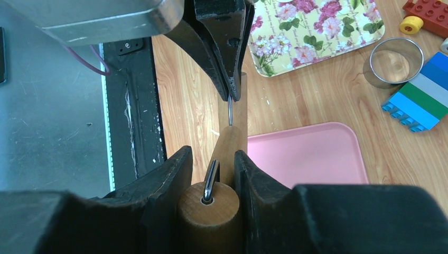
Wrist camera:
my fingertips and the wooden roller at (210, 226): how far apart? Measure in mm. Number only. 60
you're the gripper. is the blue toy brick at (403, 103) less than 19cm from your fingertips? Nope
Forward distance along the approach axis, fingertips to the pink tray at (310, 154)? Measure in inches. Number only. 4.8
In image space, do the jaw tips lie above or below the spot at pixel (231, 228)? Above
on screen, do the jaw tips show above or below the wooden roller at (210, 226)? Above
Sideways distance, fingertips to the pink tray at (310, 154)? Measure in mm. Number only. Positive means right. +153
